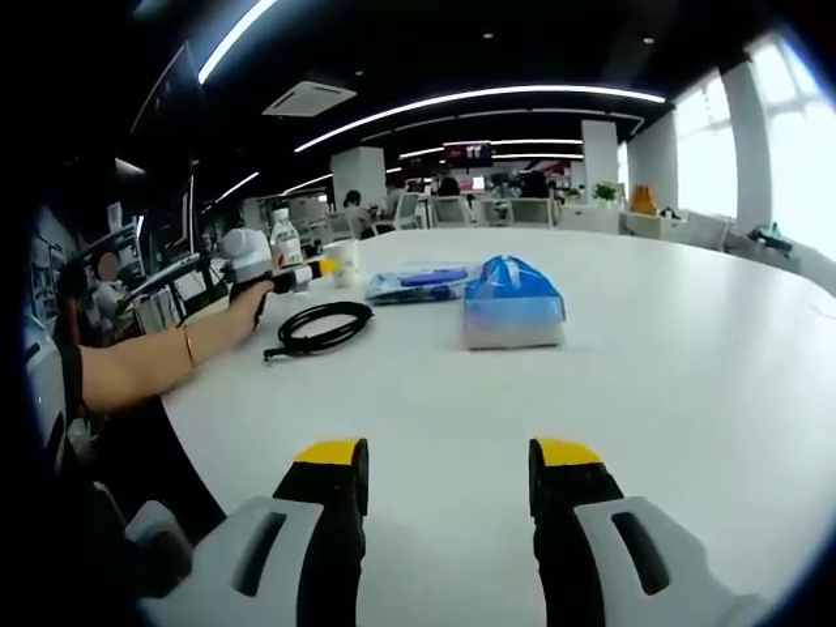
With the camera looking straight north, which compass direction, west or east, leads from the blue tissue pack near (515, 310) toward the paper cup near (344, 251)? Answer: West.
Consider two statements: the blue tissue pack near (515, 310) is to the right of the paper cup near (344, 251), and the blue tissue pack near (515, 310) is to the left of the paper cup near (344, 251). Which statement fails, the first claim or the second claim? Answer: The second claim.
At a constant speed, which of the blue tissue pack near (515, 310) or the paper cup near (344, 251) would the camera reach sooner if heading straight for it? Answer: The blue tissue pack.
